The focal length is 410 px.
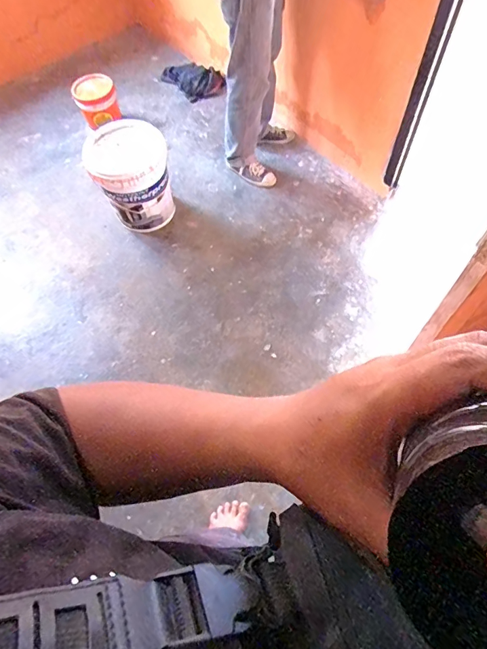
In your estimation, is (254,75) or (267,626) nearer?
(267,626)

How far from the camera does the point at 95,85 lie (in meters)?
1.511

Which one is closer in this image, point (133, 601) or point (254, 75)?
point (133, 601)

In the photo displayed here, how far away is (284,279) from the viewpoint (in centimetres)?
144.6

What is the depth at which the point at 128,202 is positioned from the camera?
137.3cm

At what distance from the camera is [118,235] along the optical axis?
1.473m

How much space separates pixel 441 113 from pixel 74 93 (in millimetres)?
1246

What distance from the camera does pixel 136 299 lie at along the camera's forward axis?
1390mm

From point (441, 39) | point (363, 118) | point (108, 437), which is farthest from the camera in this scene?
point (363, 118)

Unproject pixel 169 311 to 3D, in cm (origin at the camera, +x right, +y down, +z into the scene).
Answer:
(-25.5, -4.5, 140.3)

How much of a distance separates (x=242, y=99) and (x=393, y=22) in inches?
19.21

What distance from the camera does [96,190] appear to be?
1.456m

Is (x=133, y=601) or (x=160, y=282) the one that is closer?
(x=133, y=601)

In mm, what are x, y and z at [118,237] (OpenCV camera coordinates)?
(-452, -315, 1474)

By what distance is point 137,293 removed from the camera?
140.1cm

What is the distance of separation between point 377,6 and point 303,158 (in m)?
0.555

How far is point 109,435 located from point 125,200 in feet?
4.003

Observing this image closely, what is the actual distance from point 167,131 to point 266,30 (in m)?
0.590

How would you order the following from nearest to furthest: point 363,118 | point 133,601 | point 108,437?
point 133,601 < point 108,437 < point 363,118

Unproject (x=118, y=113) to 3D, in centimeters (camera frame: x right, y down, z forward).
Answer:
(-47.9, -80.9, 156.4)

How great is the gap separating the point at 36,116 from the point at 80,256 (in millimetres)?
587

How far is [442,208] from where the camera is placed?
57.05 inches

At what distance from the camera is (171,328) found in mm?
1384
